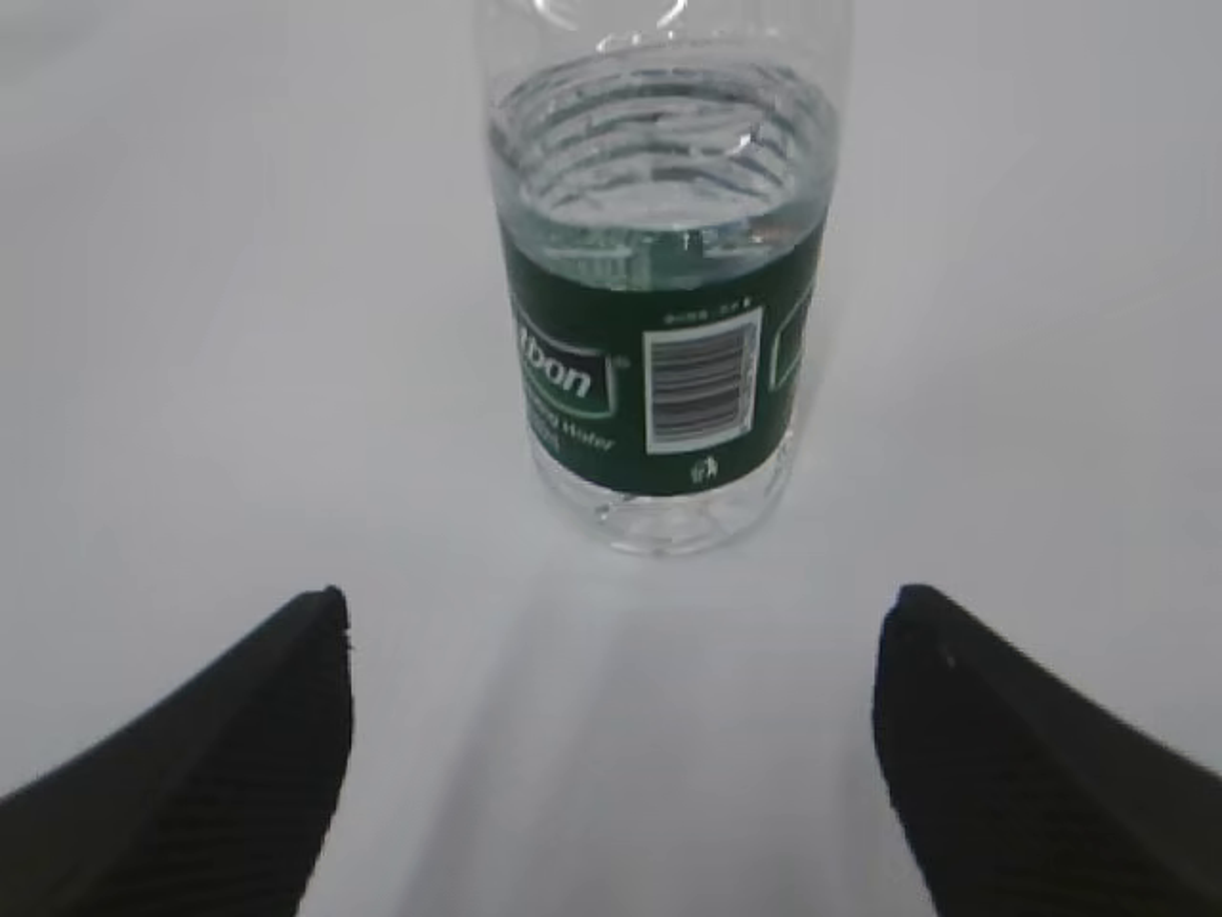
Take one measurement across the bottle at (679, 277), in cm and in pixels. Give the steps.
Actual span ≈ 5.4 cm
Endpoints: (508, 277), (814, 277)
Span in pixels = 814 − 508 = 306 px
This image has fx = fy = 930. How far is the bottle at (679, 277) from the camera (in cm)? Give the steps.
Depth = focal length × actual span / span in pixels = 930 × 5.4 / 306 = 16.4 cm
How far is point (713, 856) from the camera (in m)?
0.164
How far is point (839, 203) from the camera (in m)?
0.299
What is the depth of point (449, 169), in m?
0.324
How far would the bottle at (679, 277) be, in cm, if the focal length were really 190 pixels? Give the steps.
Depth = focal length × actual span / span in pixels = 190 × 5.4 / 306 = 3.4 cm
